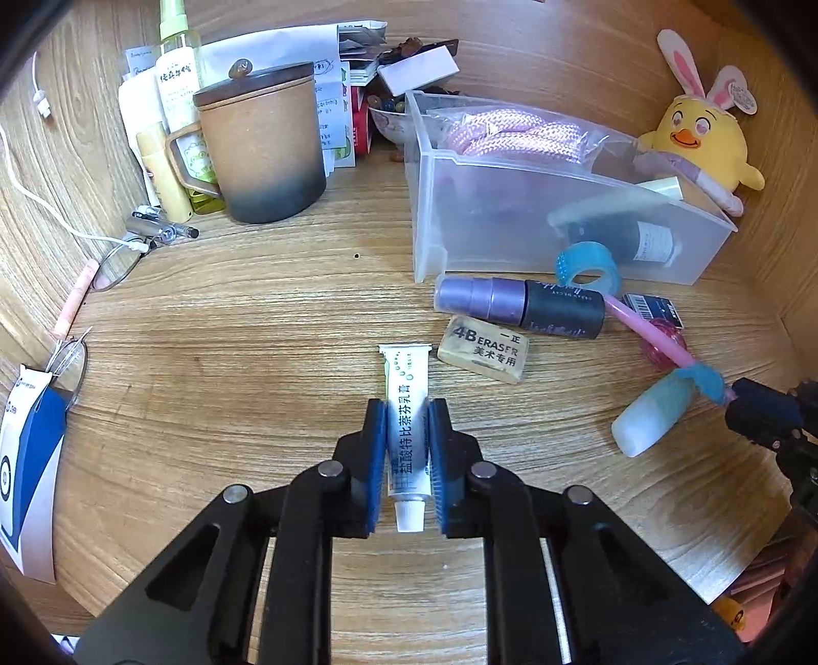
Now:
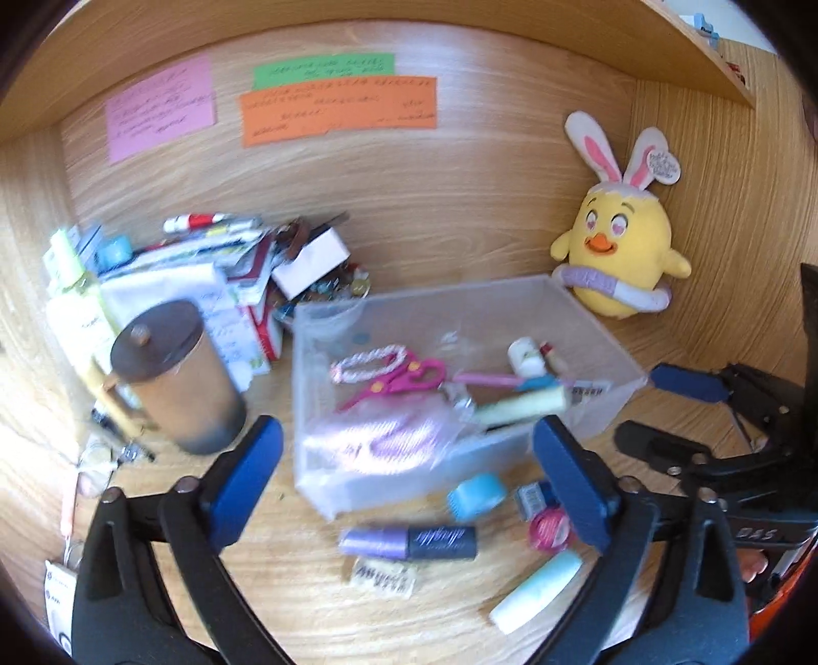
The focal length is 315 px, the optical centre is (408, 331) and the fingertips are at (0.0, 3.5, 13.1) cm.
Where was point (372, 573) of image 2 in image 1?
[472, 337]
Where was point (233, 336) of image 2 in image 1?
[327, 118]
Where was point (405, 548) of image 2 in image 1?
[522, 301]
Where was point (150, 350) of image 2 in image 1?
[247, 79]
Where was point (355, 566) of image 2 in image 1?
[449, 326]
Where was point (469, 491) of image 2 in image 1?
[584, 250]
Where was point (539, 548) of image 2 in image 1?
[655, 358]
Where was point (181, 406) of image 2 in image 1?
[265, 134]
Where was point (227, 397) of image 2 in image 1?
[314, 152]
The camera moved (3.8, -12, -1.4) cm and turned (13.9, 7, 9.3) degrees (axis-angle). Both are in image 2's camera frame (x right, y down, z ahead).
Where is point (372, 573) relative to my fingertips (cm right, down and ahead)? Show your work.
Match in image 1: (472, 337)
Lens distortion: too large to triangulate
Depth by eye ≈ 15.5 cm
Right of the camera ≈ -2.3 cm
Down from the camera ≈ 15.4 cm
Offset = (right, down, depth) − fingertips = (-2.3, 15.4, 15.5) − (0.0, 3.5, 13.1) = (-2.3, 11.9, 2.4) cm
Between the fingers? no
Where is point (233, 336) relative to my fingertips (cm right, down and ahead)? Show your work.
Match in image 1: (327, 118)
Lens distortion: too large to triangulate
Depth by eye ≈ 26.4 cm
Right of the camera ≈ -16.6 cm
Down from the camera ≈ 0.5 cm
Offset = (right, down, depth) − fingertips = (-16.6, 0.5, 26.4) − (0.0, 3.5, 13.1) = (-16.6, -3.0, 13.3) cm
Between the fingers? no
